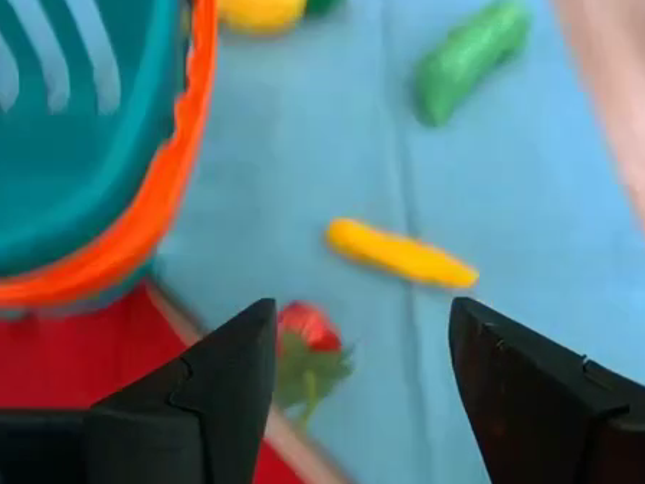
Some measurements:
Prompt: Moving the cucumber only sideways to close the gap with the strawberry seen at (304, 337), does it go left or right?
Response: left

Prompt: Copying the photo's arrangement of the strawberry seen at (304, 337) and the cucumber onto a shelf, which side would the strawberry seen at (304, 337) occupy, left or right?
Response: left

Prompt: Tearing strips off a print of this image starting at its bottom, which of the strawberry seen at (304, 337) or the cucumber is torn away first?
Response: the strawberry

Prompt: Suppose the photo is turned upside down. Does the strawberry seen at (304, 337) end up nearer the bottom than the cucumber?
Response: no

